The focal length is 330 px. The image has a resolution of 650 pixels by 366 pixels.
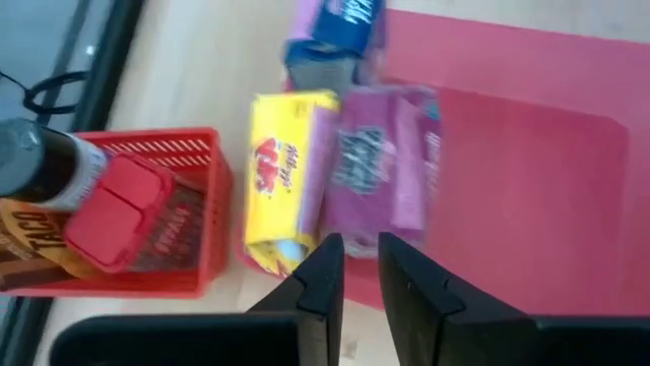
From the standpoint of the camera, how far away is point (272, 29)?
1.000 feet

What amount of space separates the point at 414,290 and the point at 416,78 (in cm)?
23.3

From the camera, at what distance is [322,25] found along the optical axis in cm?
14.7

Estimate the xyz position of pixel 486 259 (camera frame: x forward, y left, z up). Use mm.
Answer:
(235, -115, -53)

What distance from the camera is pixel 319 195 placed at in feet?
0.43

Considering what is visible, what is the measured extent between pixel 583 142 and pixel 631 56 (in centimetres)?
6.6

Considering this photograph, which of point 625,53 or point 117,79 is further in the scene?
point 117,79

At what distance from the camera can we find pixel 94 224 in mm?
189

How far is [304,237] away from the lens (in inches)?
4.92

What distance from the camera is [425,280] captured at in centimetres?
7.2

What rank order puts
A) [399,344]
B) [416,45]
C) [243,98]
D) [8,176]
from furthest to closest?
[243,98] → [416,45] → [8,176] → [399,344]

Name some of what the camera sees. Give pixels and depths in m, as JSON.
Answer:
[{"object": "pink-purple carton", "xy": [386, 163], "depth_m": 0.136}, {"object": "yellow carton", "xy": [284, 173], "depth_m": 0.130}, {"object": "blue carton", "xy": [335, 41], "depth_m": 0.145}]

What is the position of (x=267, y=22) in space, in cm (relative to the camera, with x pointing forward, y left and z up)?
(30.8, 5.7, 15.4)

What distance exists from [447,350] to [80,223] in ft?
0.70

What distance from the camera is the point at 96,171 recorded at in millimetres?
198

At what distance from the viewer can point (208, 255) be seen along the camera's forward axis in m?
0.21

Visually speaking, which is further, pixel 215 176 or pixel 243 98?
pixel 243 98

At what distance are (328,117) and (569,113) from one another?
21.8 centimetres
